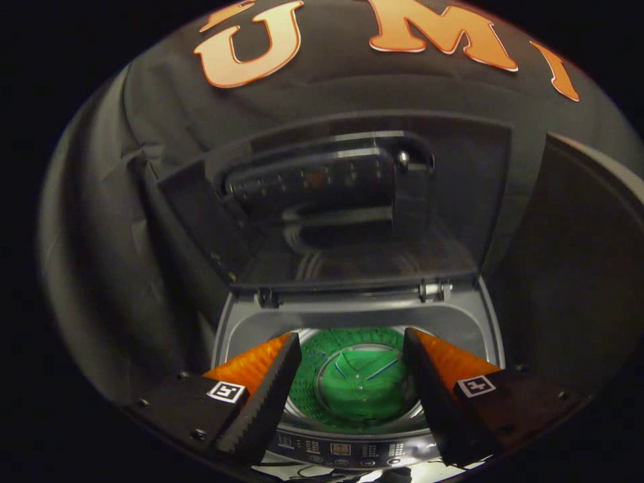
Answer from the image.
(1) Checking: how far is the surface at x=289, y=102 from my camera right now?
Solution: roughly 0.391 metres
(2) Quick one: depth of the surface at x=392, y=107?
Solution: roughly 0.365 metres
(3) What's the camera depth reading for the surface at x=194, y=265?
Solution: roughly 0.651 metres
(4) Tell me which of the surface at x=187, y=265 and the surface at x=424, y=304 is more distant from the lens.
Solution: the surface at x=187, y=265
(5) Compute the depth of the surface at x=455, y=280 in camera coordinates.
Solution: roughly 0.266 metres
